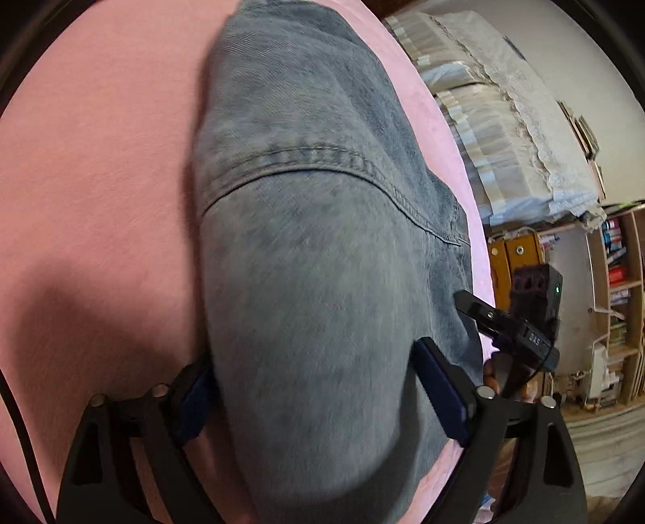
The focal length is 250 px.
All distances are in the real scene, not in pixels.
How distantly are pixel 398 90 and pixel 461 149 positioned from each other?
81.2cm

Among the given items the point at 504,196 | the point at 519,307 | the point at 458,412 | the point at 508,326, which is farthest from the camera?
the point at 504,196

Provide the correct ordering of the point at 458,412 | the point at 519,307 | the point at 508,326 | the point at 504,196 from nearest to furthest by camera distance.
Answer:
the point at 458,412
the point at 508,326
the point at 519,307
the point at 504,196

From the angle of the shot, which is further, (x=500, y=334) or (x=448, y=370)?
(x=500, y=334)

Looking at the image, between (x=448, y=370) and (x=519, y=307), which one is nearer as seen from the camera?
(x=448, y=370)

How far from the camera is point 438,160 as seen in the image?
1.036 ft

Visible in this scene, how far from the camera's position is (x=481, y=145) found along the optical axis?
818mm

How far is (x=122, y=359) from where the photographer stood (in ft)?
0.207

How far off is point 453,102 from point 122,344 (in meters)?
1.292

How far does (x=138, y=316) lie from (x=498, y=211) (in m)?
1.182

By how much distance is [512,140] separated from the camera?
746mm

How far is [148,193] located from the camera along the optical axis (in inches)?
3.02

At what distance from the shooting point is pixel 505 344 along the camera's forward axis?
0.153 m

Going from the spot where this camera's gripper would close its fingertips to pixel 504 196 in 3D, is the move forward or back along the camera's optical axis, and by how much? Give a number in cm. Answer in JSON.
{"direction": "forward", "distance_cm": 69.5}

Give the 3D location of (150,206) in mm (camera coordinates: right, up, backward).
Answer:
(-66, 27, -77)

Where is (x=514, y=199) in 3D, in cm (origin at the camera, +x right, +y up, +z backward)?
(83.6, 32.6, -80.3)

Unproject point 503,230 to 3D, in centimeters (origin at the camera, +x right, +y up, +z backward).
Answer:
(89.4, 21.7, -97.1)

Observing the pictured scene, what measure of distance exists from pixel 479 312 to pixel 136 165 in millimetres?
226

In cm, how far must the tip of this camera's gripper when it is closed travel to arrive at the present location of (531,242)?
122.8

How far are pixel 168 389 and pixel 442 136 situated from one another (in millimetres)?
531

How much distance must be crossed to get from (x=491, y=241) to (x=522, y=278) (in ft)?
3.265

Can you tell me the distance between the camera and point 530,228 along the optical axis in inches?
34.14

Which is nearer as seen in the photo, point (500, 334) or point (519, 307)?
point (500, 334)

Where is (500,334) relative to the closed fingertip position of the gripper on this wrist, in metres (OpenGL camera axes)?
(0.140, -0.012, -0.023)

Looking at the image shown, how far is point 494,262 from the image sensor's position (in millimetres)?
998

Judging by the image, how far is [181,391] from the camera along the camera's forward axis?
65 millimetres
